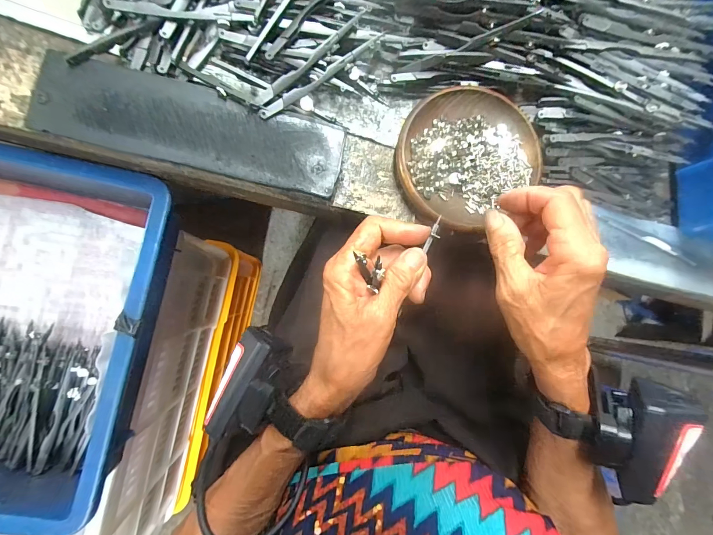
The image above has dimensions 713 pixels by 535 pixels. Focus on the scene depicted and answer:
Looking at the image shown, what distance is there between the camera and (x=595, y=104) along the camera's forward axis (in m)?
0.253

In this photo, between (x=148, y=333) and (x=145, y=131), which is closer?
(x=145, y=131)

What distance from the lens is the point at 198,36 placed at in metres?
0.252

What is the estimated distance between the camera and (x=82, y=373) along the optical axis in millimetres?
293

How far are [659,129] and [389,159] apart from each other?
0.209 m

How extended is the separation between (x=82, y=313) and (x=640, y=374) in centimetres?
132.0

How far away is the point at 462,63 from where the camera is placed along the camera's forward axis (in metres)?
0.255

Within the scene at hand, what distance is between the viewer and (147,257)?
27.2 centimetres

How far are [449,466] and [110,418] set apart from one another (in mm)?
274

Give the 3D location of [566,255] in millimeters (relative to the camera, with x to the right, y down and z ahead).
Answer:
(120, -7, 187)

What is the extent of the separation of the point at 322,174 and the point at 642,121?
250mm

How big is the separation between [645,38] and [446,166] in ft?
0.563

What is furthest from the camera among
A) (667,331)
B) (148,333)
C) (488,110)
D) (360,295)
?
(667,331)

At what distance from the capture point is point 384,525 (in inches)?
8.84

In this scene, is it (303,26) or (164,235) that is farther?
(164,235)

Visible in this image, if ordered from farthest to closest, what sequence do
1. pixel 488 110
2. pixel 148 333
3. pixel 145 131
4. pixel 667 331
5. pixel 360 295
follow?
pixel 667 331 → pixel 148 333 → pixel 488 110 → pixel 145 131 → pixel 360 295

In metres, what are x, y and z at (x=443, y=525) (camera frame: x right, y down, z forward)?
(0.058, 0.173, 0.220)

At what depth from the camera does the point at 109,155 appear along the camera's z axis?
9.70 inches

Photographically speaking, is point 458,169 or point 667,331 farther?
point 667,331

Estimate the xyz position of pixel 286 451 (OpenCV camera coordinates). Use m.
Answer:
(-0.045, 0.118, 0.211)

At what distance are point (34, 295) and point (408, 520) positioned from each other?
0.390 m

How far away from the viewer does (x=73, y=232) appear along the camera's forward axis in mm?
323

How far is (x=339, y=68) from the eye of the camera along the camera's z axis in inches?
9.49
